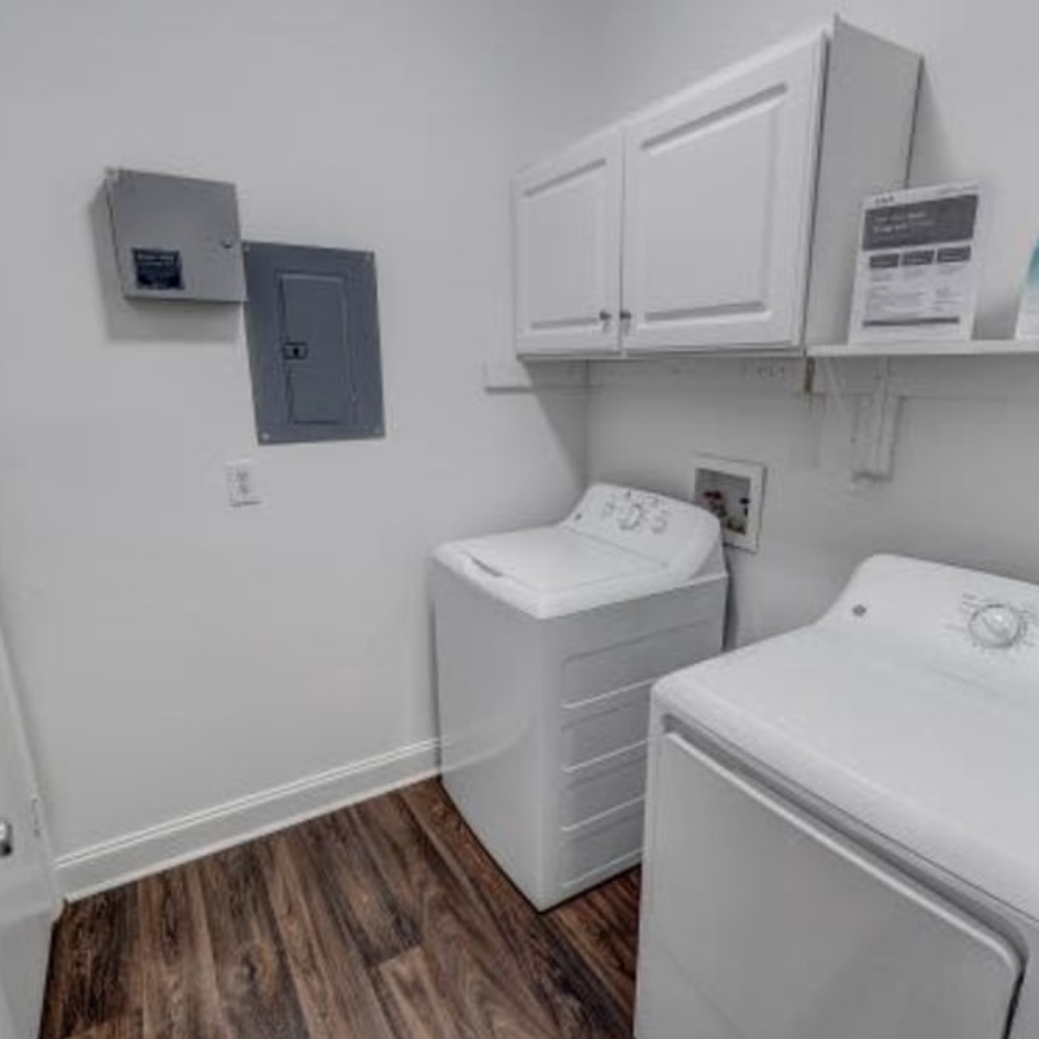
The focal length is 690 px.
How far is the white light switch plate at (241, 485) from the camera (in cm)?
187.8
